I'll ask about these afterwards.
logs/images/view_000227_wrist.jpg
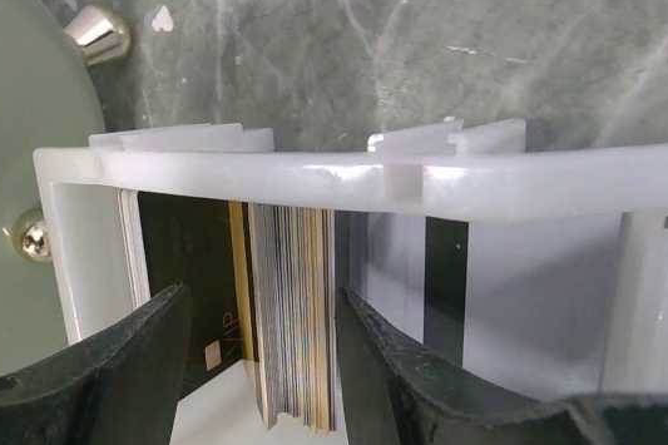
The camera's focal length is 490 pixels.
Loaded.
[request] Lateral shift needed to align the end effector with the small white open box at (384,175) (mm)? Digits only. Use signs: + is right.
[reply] +17
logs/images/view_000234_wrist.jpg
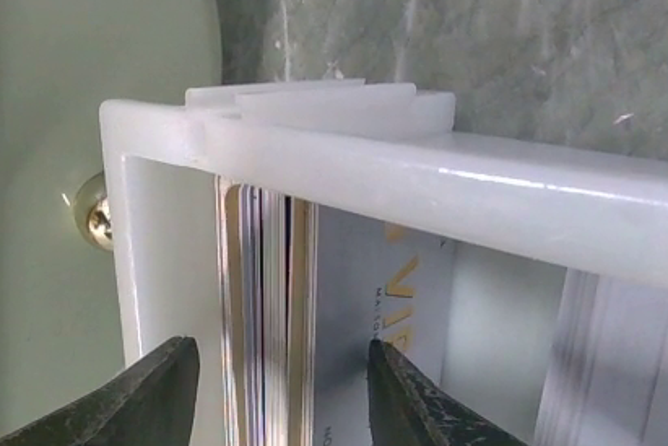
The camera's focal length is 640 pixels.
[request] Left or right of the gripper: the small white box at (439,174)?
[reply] right
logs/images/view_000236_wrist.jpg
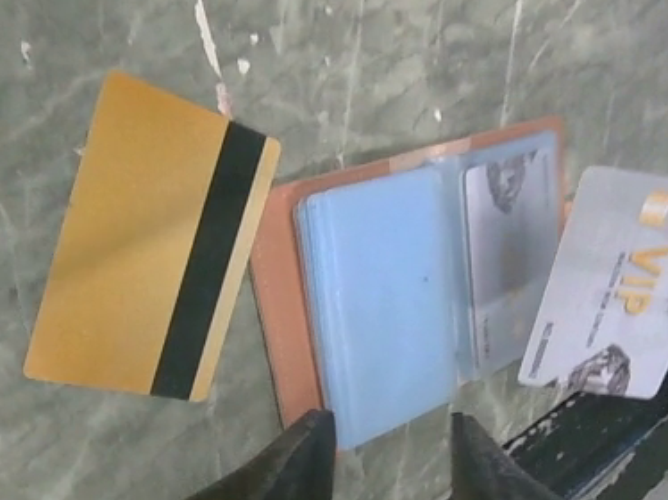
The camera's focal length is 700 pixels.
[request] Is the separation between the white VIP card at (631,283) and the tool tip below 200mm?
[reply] yes
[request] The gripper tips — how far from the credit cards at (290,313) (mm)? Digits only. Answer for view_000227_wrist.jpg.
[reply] 14
